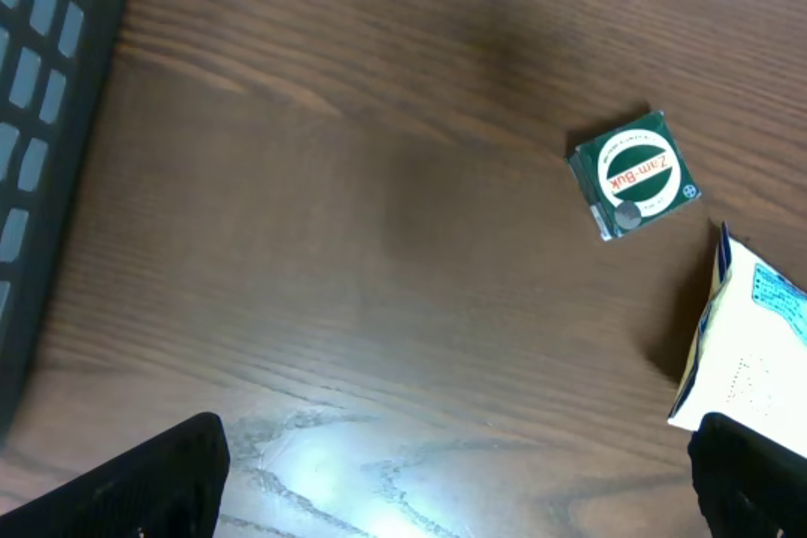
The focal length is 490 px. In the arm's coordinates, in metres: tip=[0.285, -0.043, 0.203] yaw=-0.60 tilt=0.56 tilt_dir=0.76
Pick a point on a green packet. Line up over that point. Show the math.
Green packet: pixel (628, 166)
Where the gripper would land: (408, 354)
Offset right in the image ~ 0.134 m
Offset up in the image ~ 0.119 m
Image right, in the arm's axes = (cos(yaw), sin(yaw)) = (cos(-0.60), sin(-0.60)) = (0.825, -0.565)
Image up, in the arm's axes = (-sin(yaw), cos(yaw)) = (0.565, 0.825)
Move = offset right * image right + offset up * image up = 0.134 * (0.825, -0.565) + 0.119 * (0.565, 0.825) = (0.178, 0.022) m
New position = tip + move = (0.285, -0.043) + (0.178, 0.022) = (0.463, -0.021) m
Length of the move = sqrt(0.178**2 + 0.022**2) = 0.179 m
Lined up already (within 0.02 m)? 0.179 >= 0.02, so no
